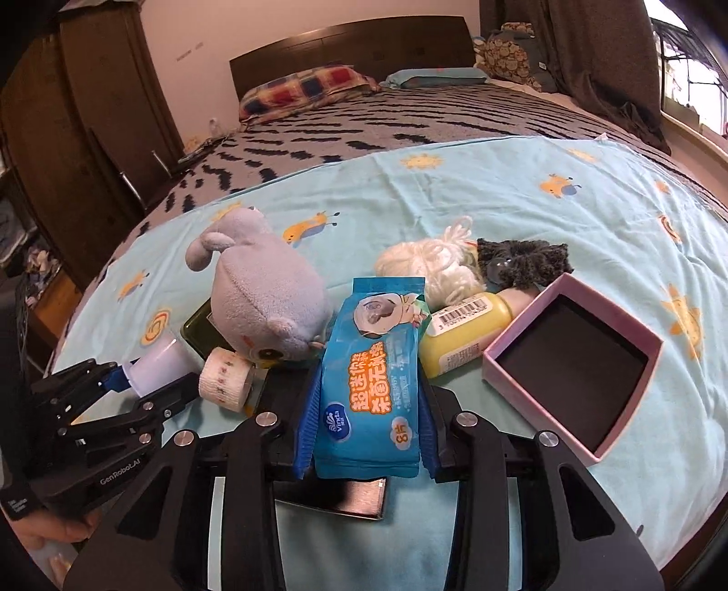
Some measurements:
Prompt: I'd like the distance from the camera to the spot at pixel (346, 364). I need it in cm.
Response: Around 10.8 cm.

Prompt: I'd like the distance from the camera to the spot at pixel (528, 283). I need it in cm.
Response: Around 13.5 cm.

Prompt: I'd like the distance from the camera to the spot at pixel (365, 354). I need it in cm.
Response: Around 11.0 cm.

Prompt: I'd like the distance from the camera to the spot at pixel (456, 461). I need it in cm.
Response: Around 6.3 cm.

